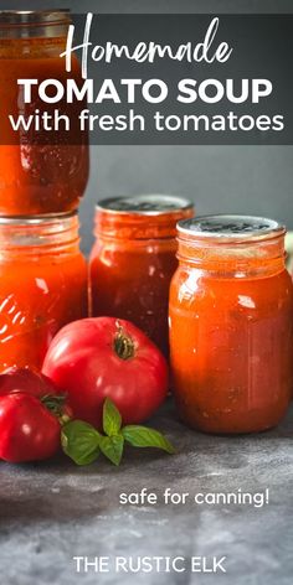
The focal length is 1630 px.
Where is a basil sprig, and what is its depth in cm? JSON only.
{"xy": [109, 440], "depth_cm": 104.6}
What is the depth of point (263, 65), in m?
1.365
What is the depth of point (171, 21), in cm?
132.6
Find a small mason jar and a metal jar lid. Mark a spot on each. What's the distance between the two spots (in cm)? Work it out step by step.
Small mason jar: pixel (137, 260), depth ≈ 115.5 cm
Metal jar lid: pixel (230, 228), depth ≈ 108.1 cm
Difference in the image plane ≈ 6.5 cm
Depth difference = 115.5 − 108.1 = 7.4 cm
Total distance = √(difference in the image plane² + depth difference²) = √(6.5² + 7.4²) = 9.8 cm
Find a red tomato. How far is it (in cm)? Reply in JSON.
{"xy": [107, 368], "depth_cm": 106.6}
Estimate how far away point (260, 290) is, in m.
1.061
